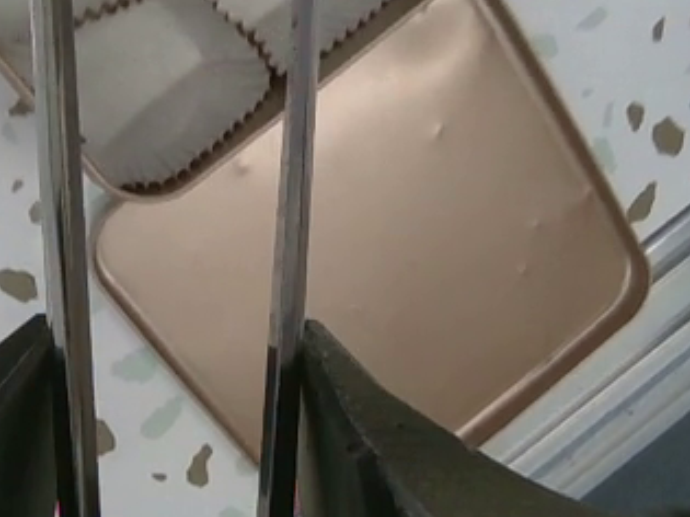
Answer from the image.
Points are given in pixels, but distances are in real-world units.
<question>What's the length of the vector from the point at [97, 277] to the point at [642, 393]? A rough figure will do.</question>
<answer>Straight line: 26 cm.</answer>
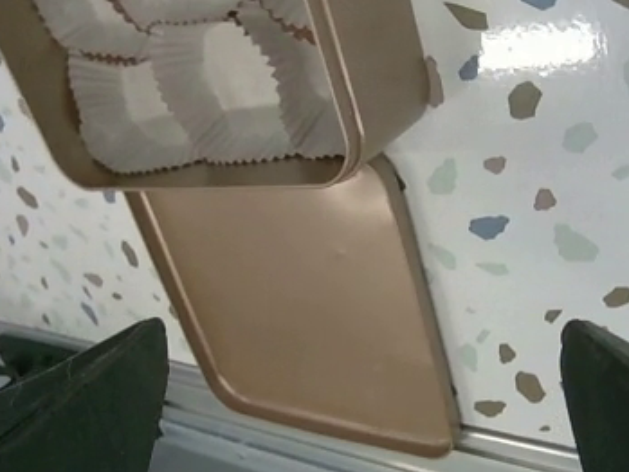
<question>What's the length of the vector from the point at [501, 440] to the point at [346, 177]? A rough figure will do.</question>
<answer>Straight line: 19 cm.</answer>
